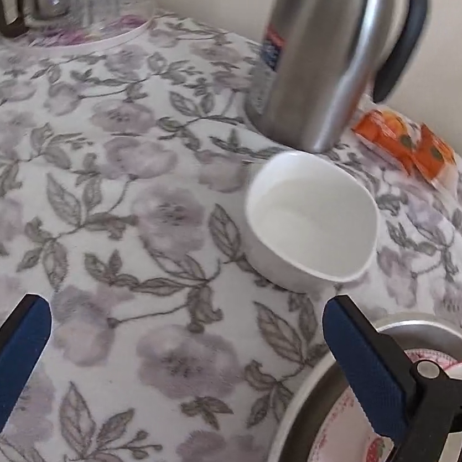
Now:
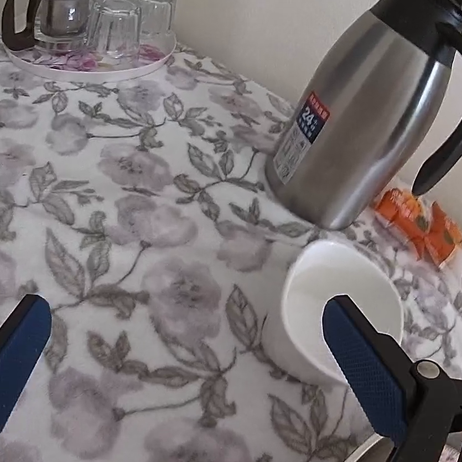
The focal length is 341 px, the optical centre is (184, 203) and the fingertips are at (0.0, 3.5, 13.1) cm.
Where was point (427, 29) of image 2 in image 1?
out of view
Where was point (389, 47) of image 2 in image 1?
out of view
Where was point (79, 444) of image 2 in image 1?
[79, 352]
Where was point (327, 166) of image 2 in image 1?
[294, 91]
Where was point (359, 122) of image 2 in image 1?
[316, 45]
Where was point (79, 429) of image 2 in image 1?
[78, 339]
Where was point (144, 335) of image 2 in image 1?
[134, 251]
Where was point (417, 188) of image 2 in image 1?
[377, 95]
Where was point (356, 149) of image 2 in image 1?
[317, 70]
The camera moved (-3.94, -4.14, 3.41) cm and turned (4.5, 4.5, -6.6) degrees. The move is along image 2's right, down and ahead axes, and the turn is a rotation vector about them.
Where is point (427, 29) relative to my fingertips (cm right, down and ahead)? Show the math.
Same point in image 1: out of view, so can't triangulate
Depth by eye ≈ 19.1 cm
Right of the camera ≈ 19.2 cm
Down from the camera ≈ -13.8 cm
From the fingertips = (right, down, depth) - fingertips = (19.2, -13.8, 19.1) - (0.0, 3.5, 13.1) = (19.2, -17.3, 6.0) cm
Between the fingers? no
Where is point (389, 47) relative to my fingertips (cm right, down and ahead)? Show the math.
Same point in image 1: out of view, so can't triangulate
Depth by eye ≈ 21.7 cm
Right of the camera ≈ 16.5 cm
Down from the camera ≈ -12.5 cm
From the fingertips = (right, down, depth) - fingertips = (16.5, -12.5, 21.7) - (0.0, 3.5, 13.1) = (16.5, -16.0, 8.6) cm
Between the fingers? no
